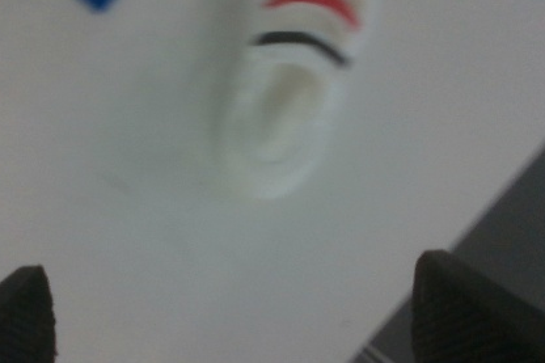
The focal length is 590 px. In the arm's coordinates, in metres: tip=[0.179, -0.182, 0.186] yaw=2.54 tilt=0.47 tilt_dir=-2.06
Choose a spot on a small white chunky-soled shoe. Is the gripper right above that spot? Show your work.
Small white chunky-soled shoe: at (291, 71)
Going straight down, the gripper lands at: (254, 241)
Error right in the picture ≈ 0.019 m
Error up in the picture ≈ 0.073 m
Picture right, in the arm's axes = (cos(yaw), sin(yaw)) = (cos(2.54), sin(2.54)) = (-0.824, 0.566)
Picture up, in the arm's axes = (-sin(yaw), cos(yaw)) = (-0.566, -0.824)
Move = error right * picture right + error up * picture up = 0.019 * (-0.824, 0.566) + 0.073 * (-0.566, -0.824) = (-0.057, -0.049) m
Target = tip + move = (0.179, -0.182) + (-0.057, -0.049) = (0.122, -0.231) m
Distance to move = sqrt((-0.057)^2 + (-0.049)^2) = 0.075 m
Lined up (within 0.02 m)? 0.075 >= 0.02, so no
